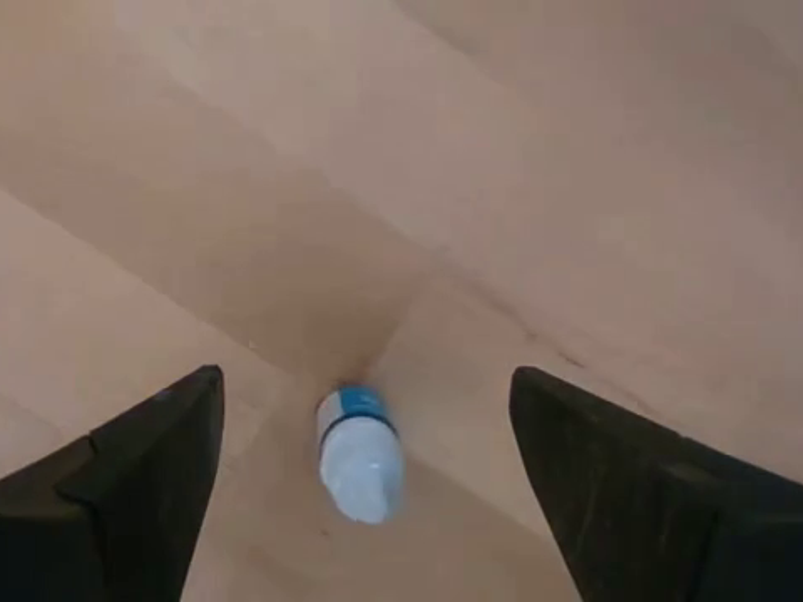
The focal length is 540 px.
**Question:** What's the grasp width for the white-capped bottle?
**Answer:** It's about 1.7 centimeters across.

